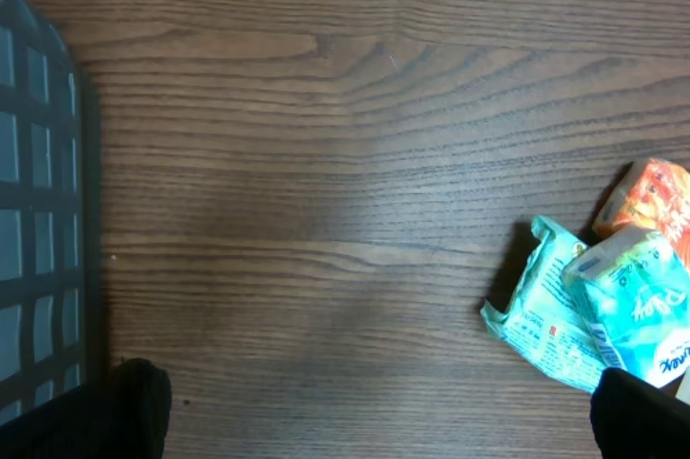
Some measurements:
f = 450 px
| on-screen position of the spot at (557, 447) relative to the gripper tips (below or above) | below |
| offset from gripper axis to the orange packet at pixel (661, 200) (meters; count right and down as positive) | (0.161, 0.024) |
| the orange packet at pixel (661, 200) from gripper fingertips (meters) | 0.229 |
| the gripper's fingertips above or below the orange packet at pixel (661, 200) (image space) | below |
